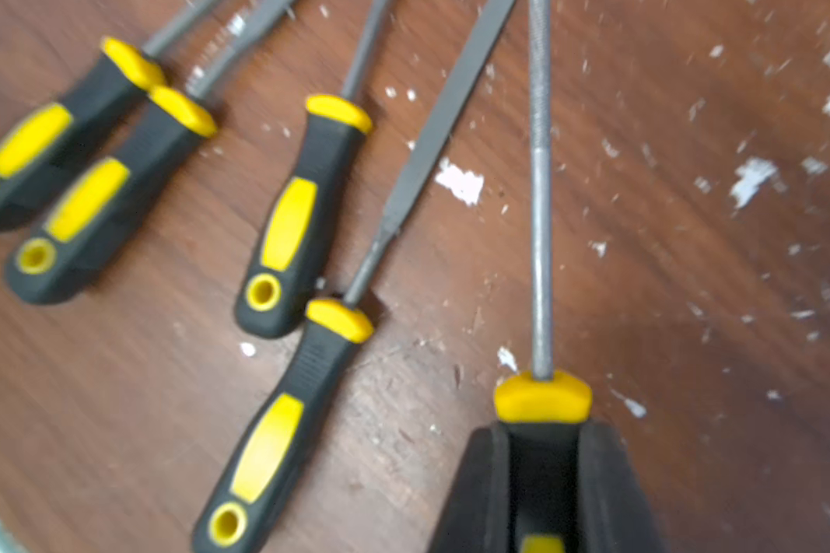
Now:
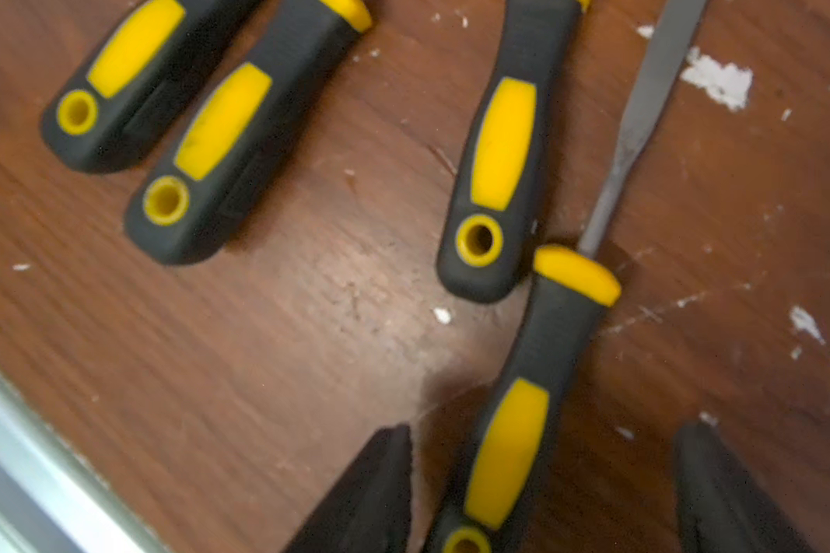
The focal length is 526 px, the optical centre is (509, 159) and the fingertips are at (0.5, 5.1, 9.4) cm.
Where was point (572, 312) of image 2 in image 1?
[329, 346]
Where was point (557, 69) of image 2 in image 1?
[343, 170]
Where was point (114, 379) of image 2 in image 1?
out of view
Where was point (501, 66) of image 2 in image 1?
[296, 169]
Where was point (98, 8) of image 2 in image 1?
[10, 106]
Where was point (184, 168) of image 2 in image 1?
[53, 232]
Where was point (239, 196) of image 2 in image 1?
[96, 254]
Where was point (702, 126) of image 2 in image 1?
[447, 215]
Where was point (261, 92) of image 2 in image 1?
[119, 179]
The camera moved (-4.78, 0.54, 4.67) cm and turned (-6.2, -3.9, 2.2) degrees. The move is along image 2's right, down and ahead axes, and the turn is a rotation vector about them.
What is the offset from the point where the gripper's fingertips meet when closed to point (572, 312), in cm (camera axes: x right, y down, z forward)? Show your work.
Match in image 1: (329, 346)
Lens distortion: small
With the camera's turn undone = (329, 346) rotated by (6.2, 3.9, -2.2) degrees = (379, 287)
Disparity in x = 379 − 572 = -193 px
Pixels from centre = 379 − 509 = -130 px
Depth = (focal length × move right − pixels from centre × move ahead) / disparity = (526 × (-4.78) − (-130) × 4.67) / (-193) = (-2514.28 − (-607.1)) / (-193) = -1907.18 / (-193) = 9.9 cm
Right of the camera ≈ 1.2 cm
Down from the camera ≈ 2.7 cm
Offset = (right, down, depth) − fingertips = (1.2, 2.7, 9.9) − (0.5, 5.1, 9.4) = (0.7, -2.4, 0.5) cm
Would closing now pinch that exact spot? no
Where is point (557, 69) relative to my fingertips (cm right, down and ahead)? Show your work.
Match in image 1: (343, 170)
Lens distortion: small
With the camera's turn undone = (343, 170) rotated by (6.2, 3.9, -2.2) degrees = (381, 119)
Disparity in x = 381 − 557 = -176 px
Pixels from centre = 381 − 509 = -128 px
Depth = (focal length × move right − pixels from centre × move ahead) / disparity = (526 × (-4.78) − (-128) × 4.67) / (-176) = (-2514.28 − (-597.76)) / (-176) = -1916.52 / (-176) = 10.9 cm
Right of the camera ≈ 1.0 cm
Down from the camera ≈ -1.7 cm
Offset = (right, down, depth) − fingertips = (1.0, -1.7, 10.9) − (0.5, 5.1, 9.4) = (0.5, -6.8, 1.5) cm
Would closing now pinch that exact spot? no
